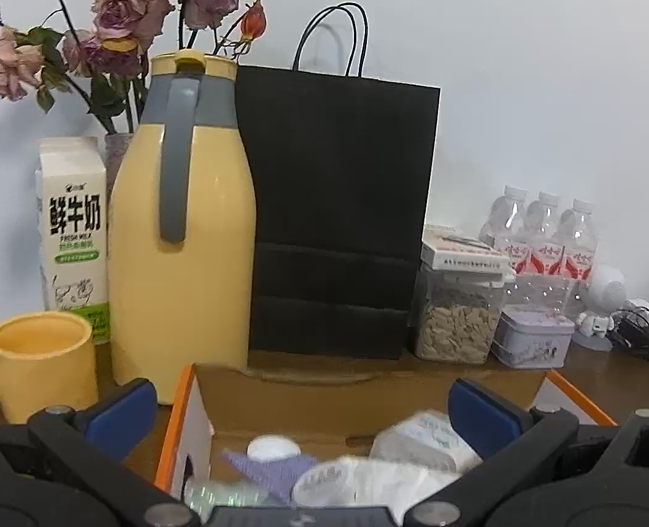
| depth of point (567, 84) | 599 mm |
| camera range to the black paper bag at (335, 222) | 515 mm |
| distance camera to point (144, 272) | 358 mm |
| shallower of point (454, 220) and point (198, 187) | point (198, 187) |
